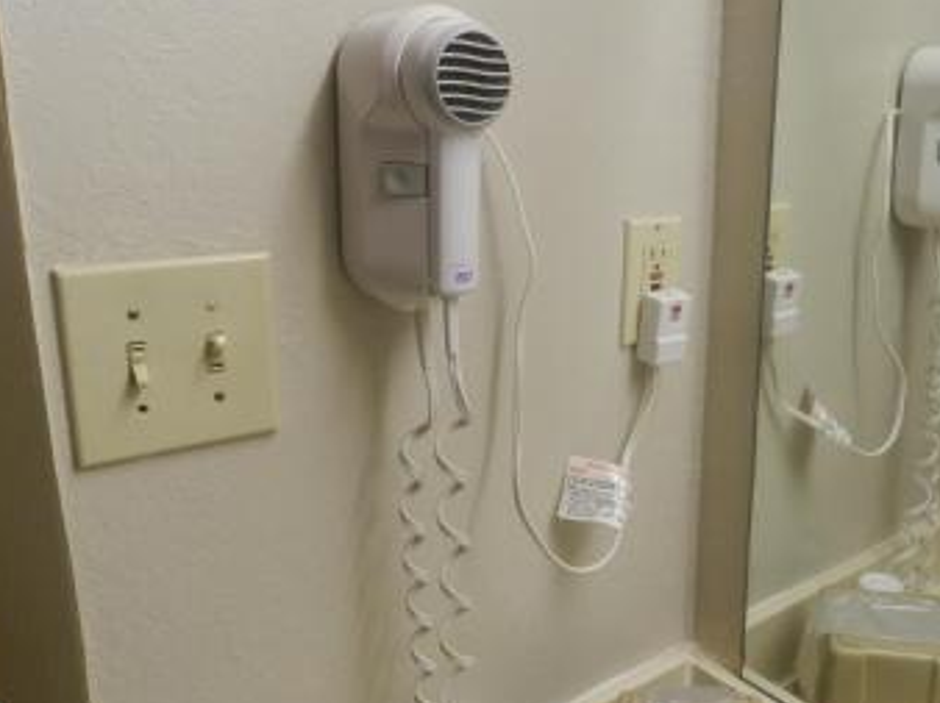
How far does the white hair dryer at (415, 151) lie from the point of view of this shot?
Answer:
roughly 0.636 m
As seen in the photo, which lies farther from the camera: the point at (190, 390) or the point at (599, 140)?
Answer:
the point at (599, 140)
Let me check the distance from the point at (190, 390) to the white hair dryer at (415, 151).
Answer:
roughly 0.199 m
